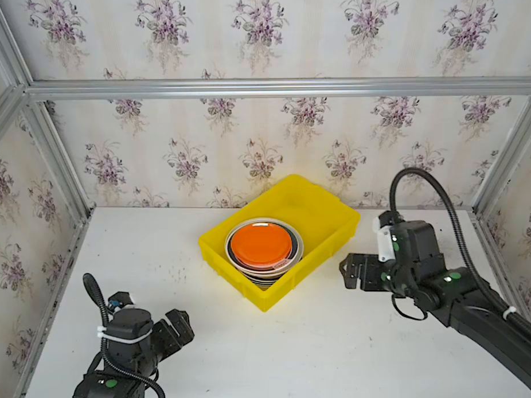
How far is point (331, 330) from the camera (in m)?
0.988
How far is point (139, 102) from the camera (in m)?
1.067
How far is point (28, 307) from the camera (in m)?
0.993
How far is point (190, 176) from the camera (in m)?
1.211
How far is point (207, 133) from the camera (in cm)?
112.1
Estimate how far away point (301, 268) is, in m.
0.999
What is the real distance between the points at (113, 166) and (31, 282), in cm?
38.3
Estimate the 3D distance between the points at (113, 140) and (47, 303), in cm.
46.1
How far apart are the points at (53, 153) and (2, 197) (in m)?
0.216
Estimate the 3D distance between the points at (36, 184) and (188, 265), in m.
0.423
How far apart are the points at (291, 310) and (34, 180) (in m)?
0.712
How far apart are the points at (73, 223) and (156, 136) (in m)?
0.368
